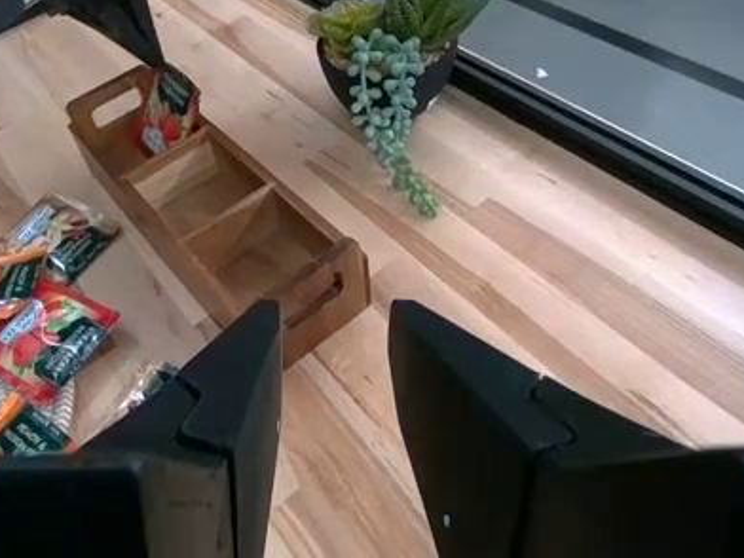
Horizontally, the gripper falls on this side of the potted succulent in the photo: left
Gripper direction (vertical, image) to get away from the potted succulent: down.
In this photo, the way the red strawberry sachet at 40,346 must go, left or right, to reach the wooden three-compartment tray at 240,236 is right.
The vertical direction in the picture that takes the wooden three-compartment tray at 240,236 to the red strawberry sachet is down.
